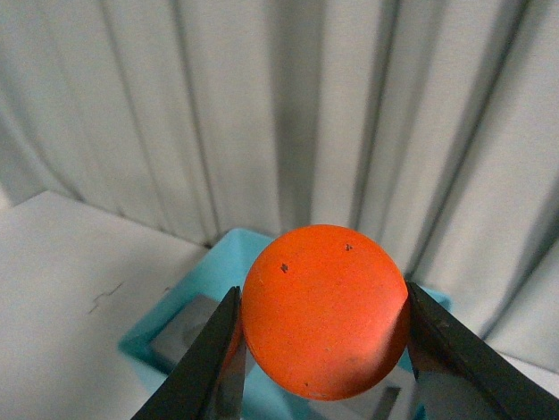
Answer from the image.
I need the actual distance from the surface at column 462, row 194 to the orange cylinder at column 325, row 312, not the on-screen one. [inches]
13.1 in
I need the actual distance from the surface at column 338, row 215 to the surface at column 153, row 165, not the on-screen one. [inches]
11.9 in
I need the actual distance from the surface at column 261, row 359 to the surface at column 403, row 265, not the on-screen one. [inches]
16.0 in
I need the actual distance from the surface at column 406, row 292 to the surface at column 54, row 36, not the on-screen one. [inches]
23.0 in
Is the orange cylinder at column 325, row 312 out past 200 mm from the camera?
No
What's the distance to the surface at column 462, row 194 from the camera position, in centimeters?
36.5 cm
